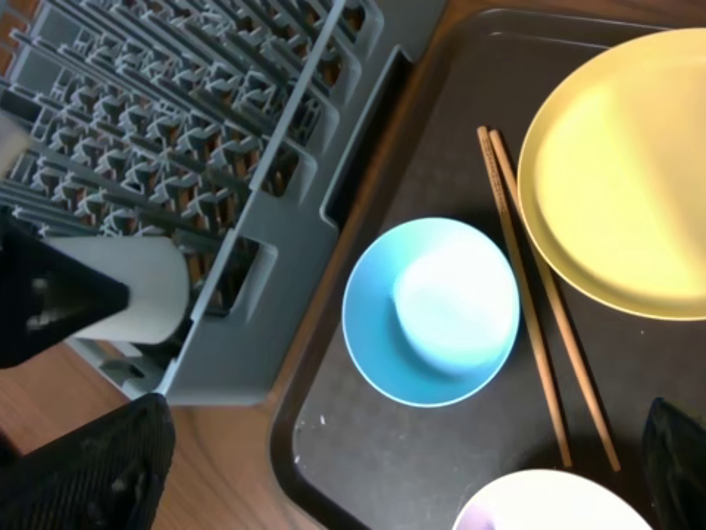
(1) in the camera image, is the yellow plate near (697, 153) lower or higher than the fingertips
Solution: higher
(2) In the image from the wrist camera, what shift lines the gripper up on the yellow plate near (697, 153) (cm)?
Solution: right: 18.5 cm and up: 1.0 cm
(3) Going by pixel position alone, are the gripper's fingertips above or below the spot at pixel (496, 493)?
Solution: above
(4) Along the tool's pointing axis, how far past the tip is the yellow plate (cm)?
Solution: approx. 23.0 cm
